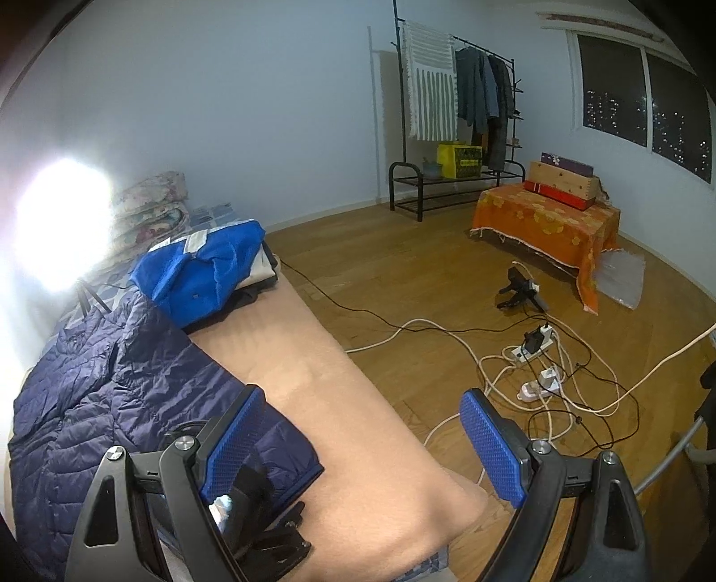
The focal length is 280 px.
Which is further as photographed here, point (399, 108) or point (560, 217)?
point (399, 108)

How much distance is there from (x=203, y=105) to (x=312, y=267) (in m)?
1.234

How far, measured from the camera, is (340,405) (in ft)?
1.093

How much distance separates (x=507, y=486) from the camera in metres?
0.064

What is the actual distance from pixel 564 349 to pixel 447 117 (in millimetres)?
1683

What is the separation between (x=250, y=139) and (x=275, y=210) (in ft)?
1.739

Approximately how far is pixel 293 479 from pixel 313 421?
3.27 inches

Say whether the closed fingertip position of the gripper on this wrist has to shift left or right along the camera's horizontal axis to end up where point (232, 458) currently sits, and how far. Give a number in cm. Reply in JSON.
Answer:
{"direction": "left", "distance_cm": 4.4}

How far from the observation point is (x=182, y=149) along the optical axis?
118.7cm

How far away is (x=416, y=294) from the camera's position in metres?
1.057

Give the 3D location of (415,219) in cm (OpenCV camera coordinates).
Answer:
(36.3, -55.1, 170.9)

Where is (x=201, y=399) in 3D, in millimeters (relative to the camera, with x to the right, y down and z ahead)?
(-220, 132, 320)

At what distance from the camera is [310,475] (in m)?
0.252

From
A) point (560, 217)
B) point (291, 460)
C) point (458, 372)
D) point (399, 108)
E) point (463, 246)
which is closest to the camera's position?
point (291, 460)

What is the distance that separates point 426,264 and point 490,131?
1.518 metres

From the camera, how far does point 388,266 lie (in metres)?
1.246

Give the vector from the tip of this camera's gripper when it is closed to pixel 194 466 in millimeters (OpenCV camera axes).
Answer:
(-51, 12, -68)

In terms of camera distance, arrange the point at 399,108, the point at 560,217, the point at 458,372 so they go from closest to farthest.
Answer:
the point at 458,372 → the point at 560,217 → the point at 399,108

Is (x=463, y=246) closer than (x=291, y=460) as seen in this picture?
No

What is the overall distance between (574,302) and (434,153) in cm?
161.6

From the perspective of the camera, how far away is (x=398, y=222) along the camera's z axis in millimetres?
1692

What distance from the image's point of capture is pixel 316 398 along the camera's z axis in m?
0.344

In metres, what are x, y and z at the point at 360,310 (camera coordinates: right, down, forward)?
(0.002, 0.024, 1.006)

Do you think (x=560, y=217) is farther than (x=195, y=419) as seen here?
Yes

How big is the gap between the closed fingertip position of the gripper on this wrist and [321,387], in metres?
0.249

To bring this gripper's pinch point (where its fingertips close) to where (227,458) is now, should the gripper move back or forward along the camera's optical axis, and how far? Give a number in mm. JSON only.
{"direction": "back", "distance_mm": 57}

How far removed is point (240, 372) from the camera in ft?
1.266
